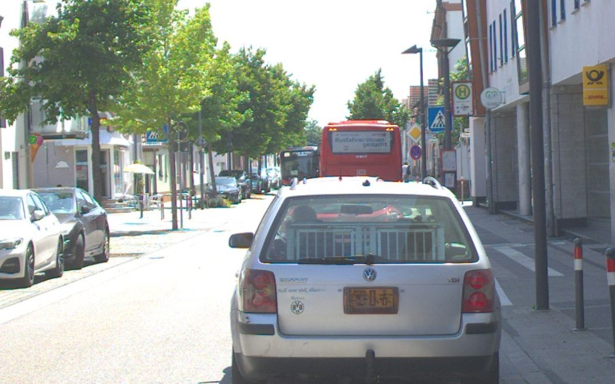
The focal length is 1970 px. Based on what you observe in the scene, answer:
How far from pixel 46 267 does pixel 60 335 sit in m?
9.63

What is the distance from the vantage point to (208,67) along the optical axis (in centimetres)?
5864

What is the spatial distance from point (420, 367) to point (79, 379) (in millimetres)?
4037

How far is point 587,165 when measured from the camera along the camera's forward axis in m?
41.3

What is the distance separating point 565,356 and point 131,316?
22.1ft

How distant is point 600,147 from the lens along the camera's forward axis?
4118 cm

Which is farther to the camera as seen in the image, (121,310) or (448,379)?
(121,310)

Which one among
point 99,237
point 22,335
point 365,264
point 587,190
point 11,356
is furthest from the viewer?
point 587,190

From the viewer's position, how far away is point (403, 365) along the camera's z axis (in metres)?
11.6

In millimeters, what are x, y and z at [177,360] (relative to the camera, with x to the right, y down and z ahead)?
(-1057, 1353, 16055)

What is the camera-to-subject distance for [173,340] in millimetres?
17954

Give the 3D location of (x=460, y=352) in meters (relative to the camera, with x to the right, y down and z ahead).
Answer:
(0.90, 0.94, 11.66)

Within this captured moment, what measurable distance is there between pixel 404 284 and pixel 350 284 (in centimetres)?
32

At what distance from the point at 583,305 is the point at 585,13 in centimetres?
1775

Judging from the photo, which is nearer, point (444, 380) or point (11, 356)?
point (444, 380)

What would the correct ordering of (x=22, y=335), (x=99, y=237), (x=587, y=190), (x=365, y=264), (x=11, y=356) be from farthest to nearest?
(x=587, y=190) → (x=99, y=237) → (x=22, y=335) → (x=11, y=356) → (x=365, y=264)

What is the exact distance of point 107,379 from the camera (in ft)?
48.6

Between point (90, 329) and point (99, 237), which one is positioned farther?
point (99, 237)

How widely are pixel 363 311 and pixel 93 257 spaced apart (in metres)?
23.1

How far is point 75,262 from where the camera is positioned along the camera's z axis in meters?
31.8

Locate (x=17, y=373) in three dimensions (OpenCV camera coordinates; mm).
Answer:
(-2271, 1417, 15557)

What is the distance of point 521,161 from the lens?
6122 cm

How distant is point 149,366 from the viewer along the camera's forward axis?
15.7 metres
